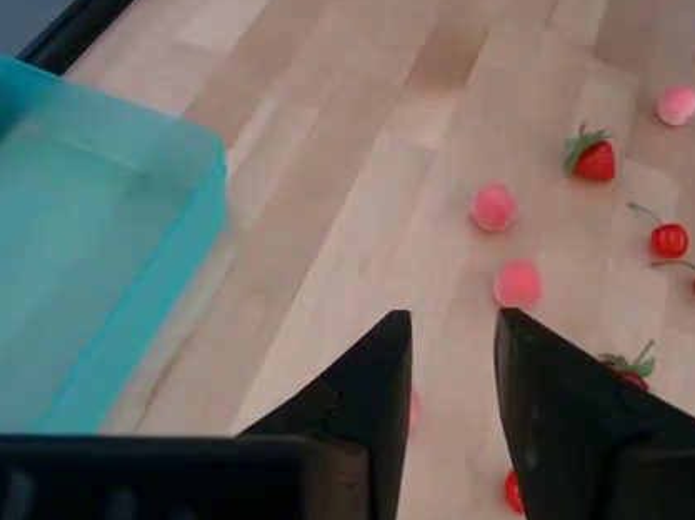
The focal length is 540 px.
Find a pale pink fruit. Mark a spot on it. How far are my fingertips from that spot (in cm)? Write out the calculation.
Where the fingertips would meet: pixel (453, 339), depth ~ 11.0 cm
Pale pink fruit: pixel (515, 282), depth ~ 34.8 cm
Ahead = object depth - fingertip depth = 34.8 - 11.0 = 23.8 cm
Right of the fingertips ~ 6.2 cm
Down from the fingertips ~ 0.5 cm
Straight-line distance = sqrt(ahead**2 + right**2 + down**2) = sqrt(23.8**2 + 6.2**2 + 0.5**2) = 24.6 cm
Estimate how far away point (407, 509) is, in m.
0.296
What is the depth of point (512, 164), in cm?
41.7
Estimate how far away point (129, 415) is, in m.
0.302
